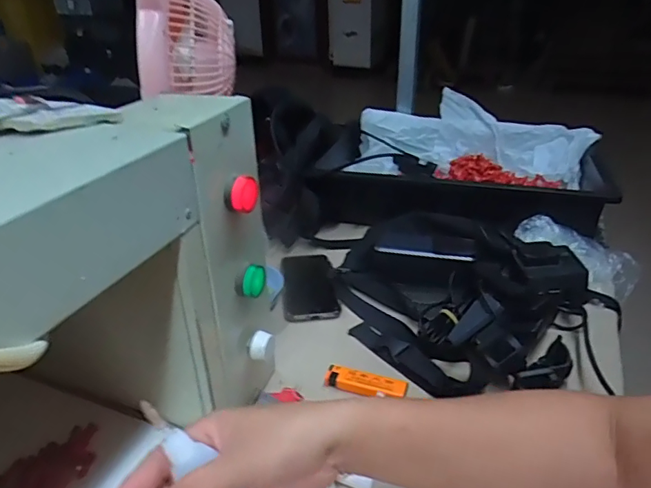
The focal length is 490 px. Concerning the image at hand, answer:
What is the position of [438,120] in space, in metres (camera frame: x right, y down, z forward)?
(0.223, -0.244, 0.964)

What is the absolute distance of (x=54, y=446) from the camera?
1.341 ft

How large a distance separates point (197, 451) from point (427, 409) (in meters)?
0.15

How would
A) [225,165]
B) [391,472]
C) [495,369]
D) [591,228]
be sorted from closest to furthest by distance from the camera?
[391,472] < [225,165] < [495,369] < [591,228]

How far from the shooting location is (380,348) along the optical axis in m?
0.53

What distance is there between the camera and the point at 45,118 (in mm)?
305

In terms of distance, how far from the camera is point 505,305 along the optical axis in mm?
528

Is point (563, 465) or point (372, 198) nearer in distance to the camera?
point (563, 465)

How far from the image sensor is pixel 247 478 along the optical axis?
28.7 cm

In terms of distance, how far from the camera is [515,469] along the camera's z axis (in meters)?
0.32

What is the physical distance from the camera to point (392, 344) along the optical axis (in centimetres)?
52.9

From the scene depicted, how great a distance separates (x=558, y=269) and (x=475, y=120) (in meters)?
0.45

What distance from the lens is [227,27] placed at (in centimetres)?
77.4

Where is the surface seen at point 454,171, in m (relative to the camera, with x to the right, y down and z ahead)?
(0.236, -0.132, 0.897)

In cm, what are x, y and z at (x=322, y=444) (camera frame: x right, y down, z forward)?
(-0.2, 12.5, 30.4)

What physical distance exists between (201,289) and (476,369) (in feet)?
0.95

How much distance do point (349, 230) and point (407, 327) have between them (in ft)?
0.85

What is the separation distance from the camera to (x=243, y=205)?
36.0 centimetres

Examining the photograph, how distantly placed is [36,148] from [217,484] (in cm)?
22.0

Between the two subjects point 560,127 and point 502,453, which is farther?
point 560,127

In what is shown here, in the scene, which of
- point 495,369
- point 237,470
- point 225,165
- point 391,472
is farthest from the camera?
point 495,369

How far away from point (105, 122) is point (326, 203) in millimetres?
453

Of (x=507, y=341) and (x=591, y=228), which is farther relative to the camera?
(x=591, y=228)
